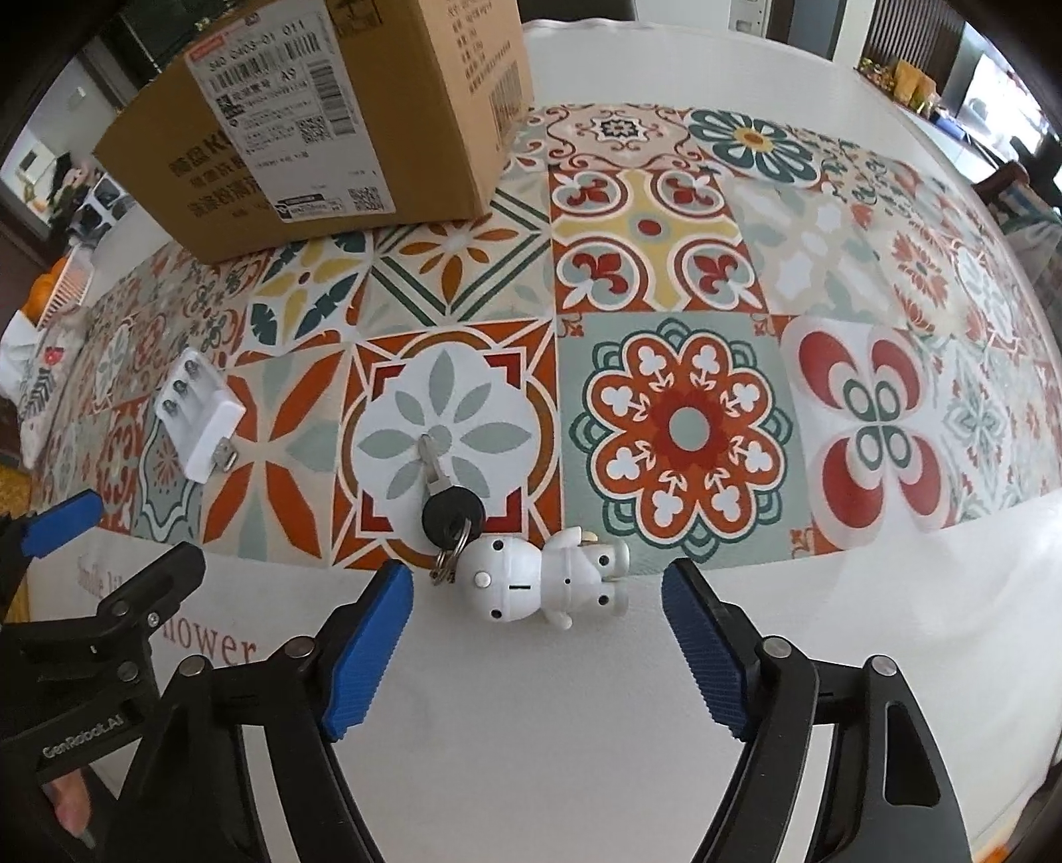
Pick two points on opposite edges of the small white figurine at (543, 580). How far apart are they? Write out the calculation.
Actual size ≈ 4.8 cm
Endpoints: (461, 589), (626, 572)
Apparent size = sqrt((626 - 461)^2 + (589 - 572)^2) = 166 px
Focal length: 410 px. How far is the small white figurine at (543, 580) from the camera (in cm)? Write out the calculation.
Depth = focal length * actual size / apparent size = 410 * 4.8 / 166 = 11.9 cm
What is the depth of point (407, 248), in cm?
18.0
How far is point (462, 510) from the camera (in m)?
0.14
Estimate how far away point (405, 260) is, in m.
0.18
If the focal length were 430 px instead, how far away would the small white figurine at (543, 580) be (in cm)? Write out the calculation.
Depth = focal length * actual size / apparent size = 430 * 4.8 / 166 = 12.4 cm
